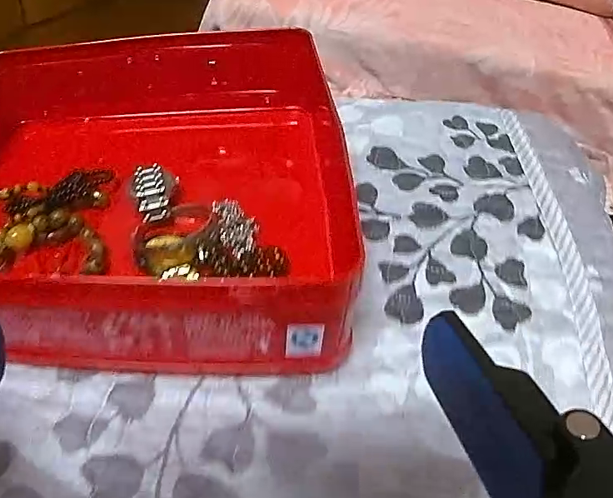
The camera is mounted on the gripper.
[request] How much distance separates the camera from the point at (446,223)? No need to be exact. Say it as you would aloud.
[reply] thirty centimetres
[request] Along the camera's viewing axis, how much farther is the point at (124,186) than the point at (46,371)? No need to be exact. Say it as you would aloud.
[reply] nine centimetres
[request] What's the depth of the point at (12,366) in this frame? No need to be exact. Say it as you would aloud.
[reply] twenty-two centimetres
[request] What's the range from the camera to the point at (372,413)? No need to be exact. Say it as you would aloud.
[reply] twenty-two centimetres
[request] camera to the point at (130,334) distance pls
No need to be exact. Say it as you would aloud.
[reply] twenty centimetres
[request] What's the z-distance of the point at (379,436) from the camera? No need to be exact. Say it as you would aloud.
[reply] twenty-one centimetres
